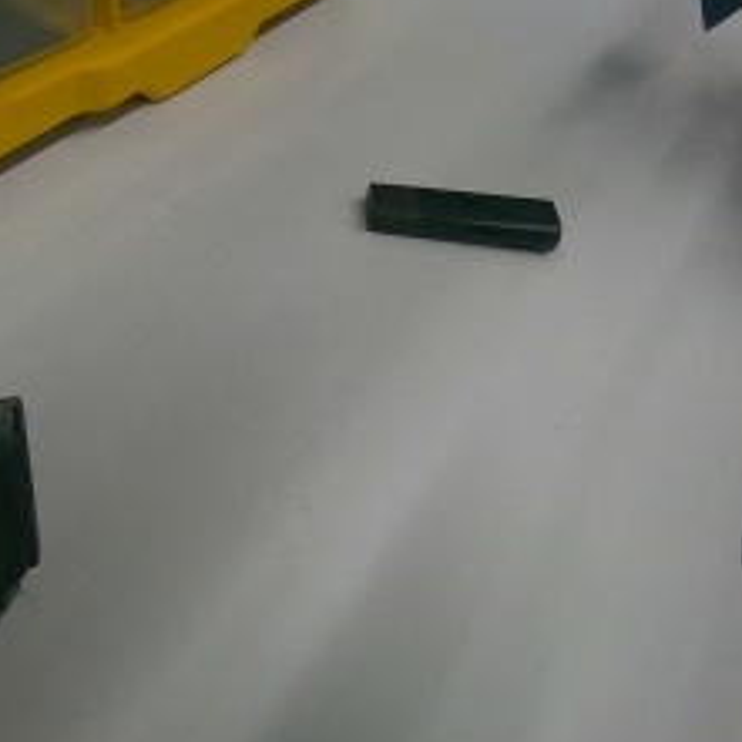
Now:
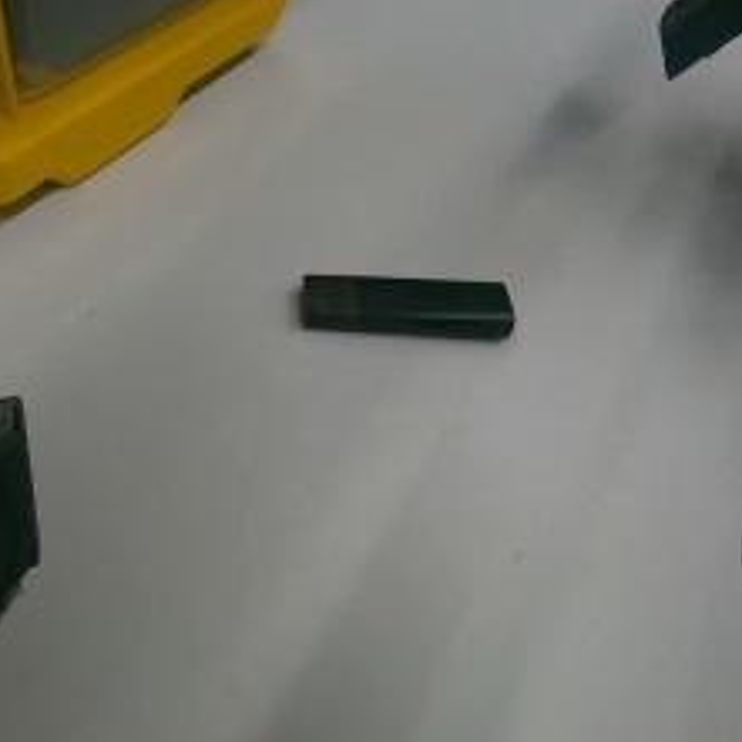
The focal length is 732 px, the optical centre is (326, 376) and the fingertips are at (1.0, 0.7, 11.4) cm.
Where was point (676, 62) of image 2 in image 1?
[714, 11]
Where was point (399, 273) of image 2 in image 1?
[457, 186]
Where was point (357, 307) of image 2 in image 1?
[417, 214]
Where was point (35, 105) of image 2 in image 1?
[133, 23]
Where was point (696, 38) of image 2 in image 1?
out of view
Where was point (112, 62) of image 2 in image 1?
out of view
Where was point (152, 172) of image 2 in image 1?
[230, 95]
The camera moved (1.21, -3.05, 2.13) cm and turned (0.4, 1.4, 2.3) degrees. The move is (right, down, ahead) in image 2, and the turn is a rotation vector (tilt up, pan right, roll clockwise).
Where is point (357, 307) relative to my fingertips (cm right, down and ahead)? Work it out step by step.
Same point in image 1: (417, 214)
Lens distortion: small
Without the rotation = (417, 214) rotated by (-0.4, -1.4, -2.3) degrees = (392, 217)
Disparity in y = 217 − 307 = -90 px
Pixels from centre = 217 − 376 = -159 px
Depth = (focal length × move down − pixels from centre × move ahead) ÷ disparity = (732 × (-3.05) − (-159) × 2.13) ÷ (-90) = (-2232.6 − (-338.67)) ÷ (-90) = -1893.93 ÷ (-90) = 21.0 cm
Right of the camera = (x − centre x) × depth ÷ focal length = (357 − 326) × 21.0 ÷ 732 = 0.9 cm
Down from the camera = (y − centre y) × depth ÷ focal length = (307 − 376) × 21.0 ÷ 732 = -2.0 cm
Offset = (right, down, depth) − fingertips = (0.9, -2.0, 21.0) − (1.0, 0.7, 11.4) = (-0.1, -2.7, 9.6) cm
Would the fingertips close on that exact spot? no
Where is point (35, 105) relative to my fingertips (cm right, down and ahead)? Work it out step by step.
Same point in image 1: (133, 23)
Lens distortion: small
Without the rotation = (133, 23) rotated by (-0.4, -1.4, -2.3) degrees = (100, 35)
Disparity in y = 35 − 105 = -70 px
Pixels from centre = 35 − 376 = -341 px
Depth = (focal length × move down − pixels from centre × move ahead) ÷ disparity = (732 × (-3.05) − (-341) × 2.13) ÷ (-70) = (-2232.6 − (-726.33)) ÷ (-70) = -1506.27 ÷ (-70) = 21.5 cm
Right of the camera = (x − centre x) × depth ÷ focal length = (35 − 326) × 21.5 ÷ 732 = -8.5 cm
Down from the camera = (y − centre y) × depth ÷ focal length = (105 − 376) × 21.5 ÷ 732 = -8.0 cm
Offset = (right, down, depth) − fingertips = (-8.5, -8.0, 21.5) − (1.0, 0.7, 11.4) = (-9.5, -8.7, 10.1) cm
Would the fingertips close on that exact spot? no
